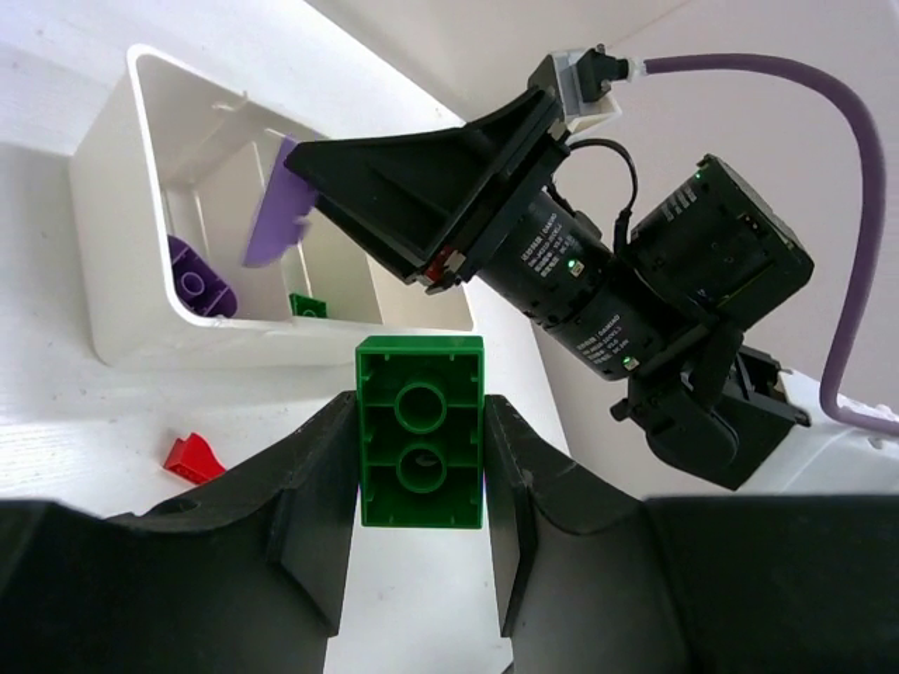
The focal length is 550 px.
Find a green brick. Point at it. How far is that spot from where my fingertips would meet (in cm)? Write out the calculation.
Where the fingertips would meet: pixel (430, 404), depth ≈ 14.9 cm
Green brick: pixel (419, 385), depth ≈ 13.4 cm
Forward = object depth − fingertip depth = 13.4 − 14.9 = -1.5 cm
Right of the fingertips ≈ -0.2 cm
Down from the fingertips ≈ -0.6 cm
Straight-line distance = √(forward² + right² + down²) = √((-1.5)² + (-0.2)² + (-0.6)²) = 1.6 cm
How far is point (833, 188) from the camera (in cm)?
67.8
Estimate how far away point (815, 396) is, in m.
0.30
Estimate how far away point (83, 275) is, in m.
0.29
